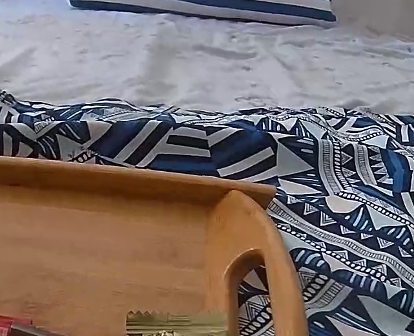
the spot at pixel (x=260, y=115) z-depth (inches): 18.7
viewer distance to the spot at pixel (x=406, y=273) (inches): 10.7
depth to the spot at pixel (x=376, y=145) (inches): 18.2
